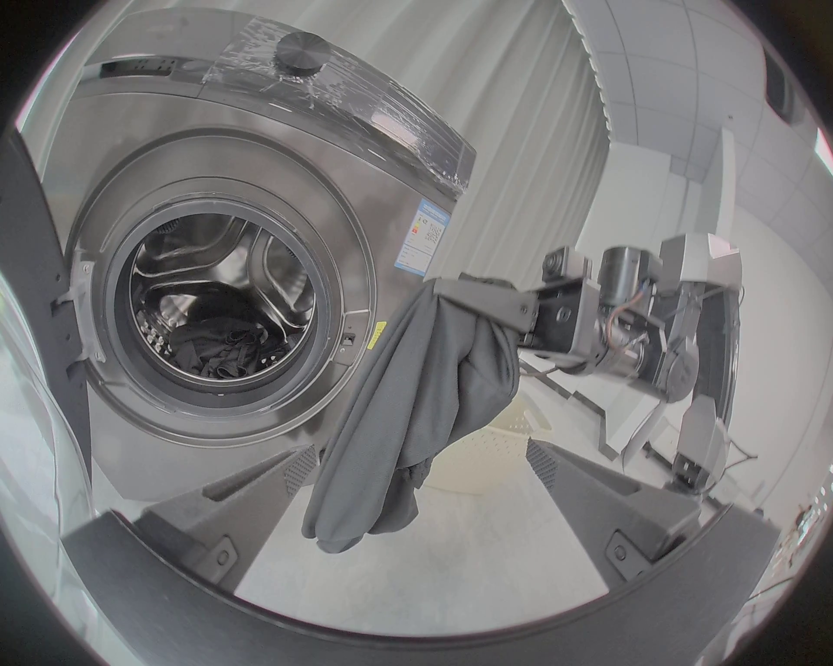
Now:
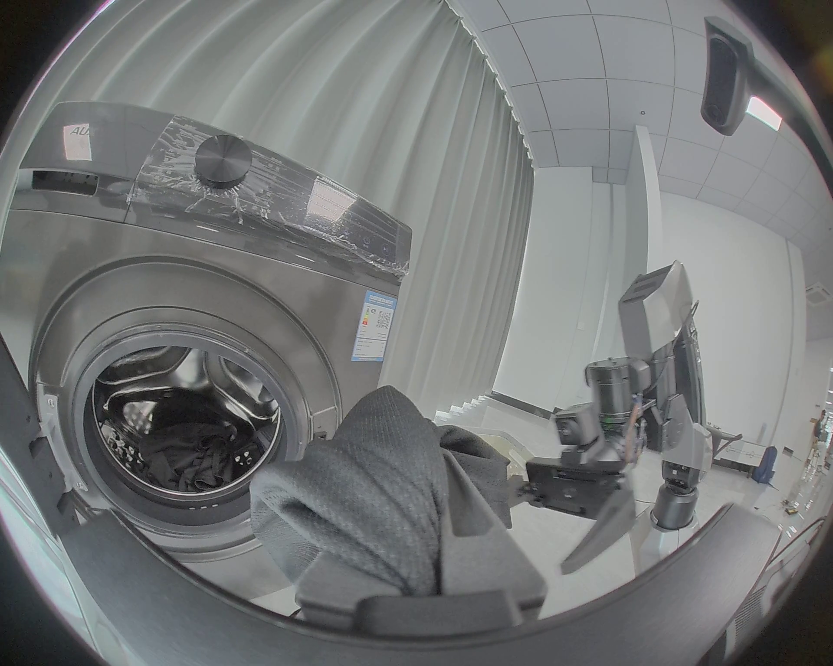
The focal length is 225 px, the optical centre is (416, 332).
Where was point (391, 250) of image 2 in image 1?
[453, 165]
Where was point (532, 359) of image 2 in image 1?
hidden
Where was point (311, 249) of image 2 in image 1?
[375, 145]
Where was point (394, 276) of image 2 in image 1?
[451, 191]
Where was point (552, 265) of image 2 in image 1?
[610, 246]
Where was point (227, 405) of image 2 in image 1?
[263, 307]
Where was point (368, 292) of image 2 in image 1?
[423, 200]
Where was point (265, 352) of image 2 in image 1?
[313, 237]
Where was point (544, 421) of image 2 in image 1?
[561, 401]
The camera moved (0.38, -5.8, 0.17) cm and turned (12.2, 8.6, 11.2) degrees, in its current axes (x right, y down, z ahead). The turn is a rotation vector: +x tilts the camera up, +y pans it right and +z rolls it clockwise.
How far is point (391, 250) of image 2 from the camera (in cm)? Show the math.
Match in image 1: (453, 165)
Lens distortion: too large to triangulate
Estimated depth ≈ 33.3 cm
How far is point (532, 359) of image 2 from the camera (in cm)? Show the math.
Match in image 1: hidden, so can't triangulate
Estimated depth ≈ 229.9 cm
